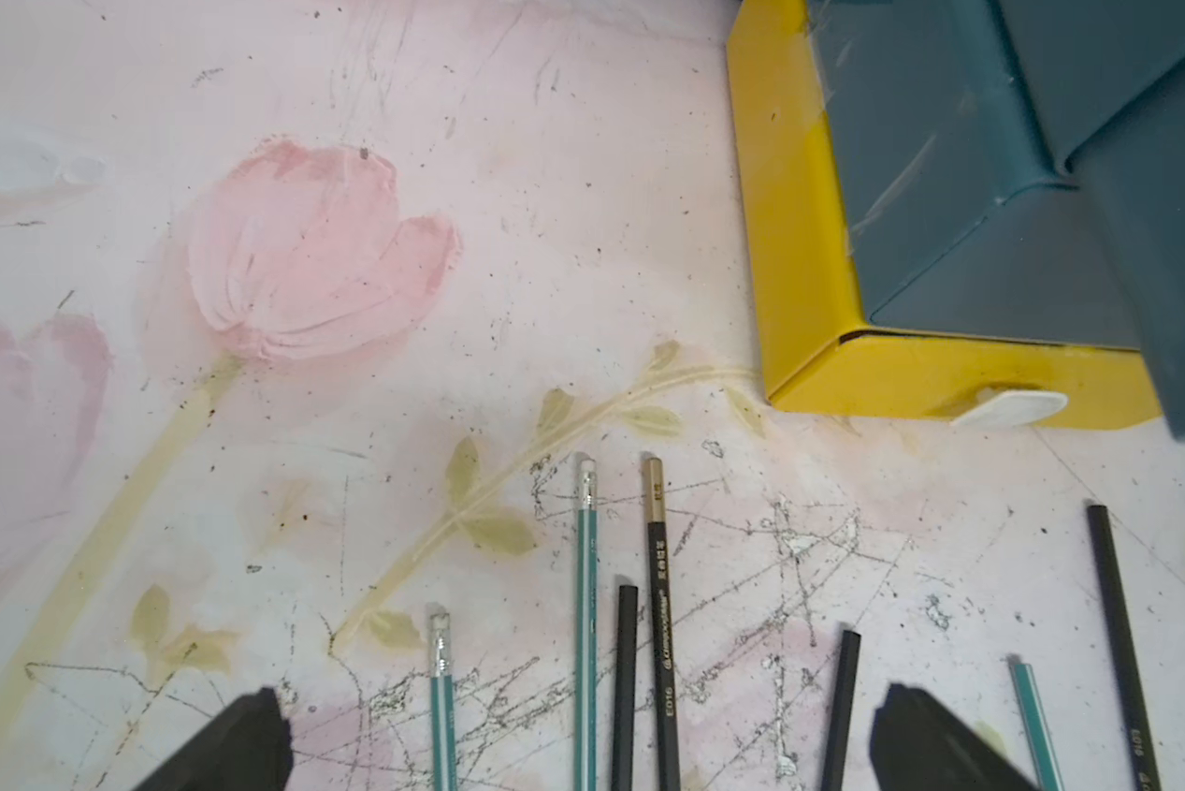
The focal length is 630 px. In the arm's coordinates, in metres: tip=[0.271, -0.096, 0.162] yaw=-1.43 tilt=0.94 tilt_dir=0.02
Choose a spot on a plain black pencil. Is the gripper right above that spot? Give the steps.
Plain black pencil: at (628, 592)
Spot straight below the gripper: (513, 715)
Offset right in the image ≈ 0.042 m
Offset up in the image ≈ 0.040 m
Image right, in the arm's axes = (cos(yaw), sin(yaw)) = (cos(-1.43), sin(-1.43)) = (0.140, -0.990)
Image up, in the arm's axes = (-sin(yaw), cos(yaw)) = (0.990, 0.140)
Move = offset right × image right + offset up × image up = 0.042 × (0.140, -0.990) + 0.040 × (0.990, 0.140) = (0.045, -0.036) m
Goal = tip + move = (0.271, -0.096) + (0.045, -0.036) = (0.316, -0.132) m
Length of the move = √(0.045² + (-0.036)²) = 0.058 m
Lined up (within 0.02 m)? 0.058 ≥ 0.02, so no
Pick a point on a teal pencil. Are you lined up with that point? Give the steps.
Teal pencil: at (440, 619)
Spot straight below the gripper: (513, 715)
Offset right in the image ≈ -0.027 m
Offset up in the image ≈ 0.029 m
Image right, in the arm's axes = (cos(yaw), sin(yaw)) = (cos(-1.43), sin(-1.43)) = (0.140, -0.990)
Image up, in the arm's axes = (-sin(yaw), cos(yaw)) = (0.990, 0.140)
Move = offset right × image right + offset up × image up = -0.027 × (0.140, -0.990) + 0.029 × (0.990, 0.140) = (0.025, 0.031) m
Goal = tip + move = (0.271, -0.096) + (0.025, 0.031) = (0.296, -0.065) m
Length of the move = √(0.025² + 0.031²) = 0.040 m
Lined up (within 0.02 m)? 0.040 ≥ 0.02, so no
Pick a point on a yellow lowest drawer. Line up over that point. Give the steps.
Yellow lowest drawer: at (840, 366)
Spot straight below the gripper: (513, 715)
Offset right in the image ≈ 0.116 m
Offset up in the image ≈ 0.112 m
Image right, in the arm's axes = (cos(yaw), sin(yaw)) = (cos(-1.43), sin(-1.43)) = (0.140, -0.990)
Image up, in the arm's axes = (-sin(yaw), cos(yaw)) = (0.990, 0.140)
Move = offset right × image right + offset up × image up = 0.116 × (0.140, -0.990) + 0.112 × (0.990, 0.140) = (0.127, -0.099) m
Goal = tip + move = (0.271, -0.096) + (0.127, -0.099) = (0.398, -0.195) m
Length of the move = √(0.127² + (-0.099)²) = 0.161 m
Lined up before the move (within 0.02 m)? 0.161 ≥ 0.02, so no
